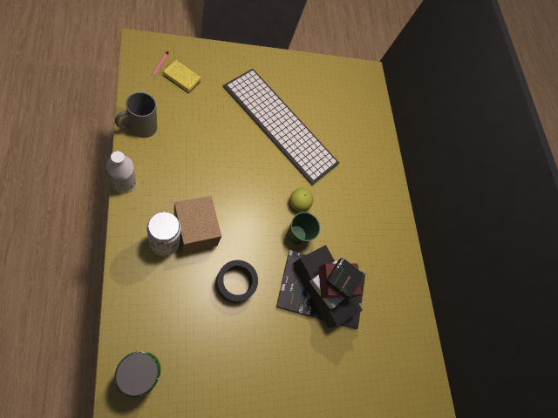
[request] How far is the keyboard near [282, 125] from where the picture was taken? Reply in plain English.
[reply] The keyboard near [282, 125] sits about 48.8 in away.
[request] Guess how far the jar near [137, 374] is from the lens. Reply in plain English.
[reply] It's roughly 30.7 in from the lens.
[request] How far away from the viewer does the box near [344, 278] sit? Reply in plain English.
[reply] Depth: 36.6 in.
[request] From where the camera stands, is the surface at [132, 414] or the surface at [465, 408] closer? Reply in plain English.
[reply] The surface at [132, 414] is closer to the camera.
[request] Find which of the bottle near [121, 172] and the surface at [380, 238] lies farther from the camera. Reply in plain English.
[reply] The surface at [380, 238].
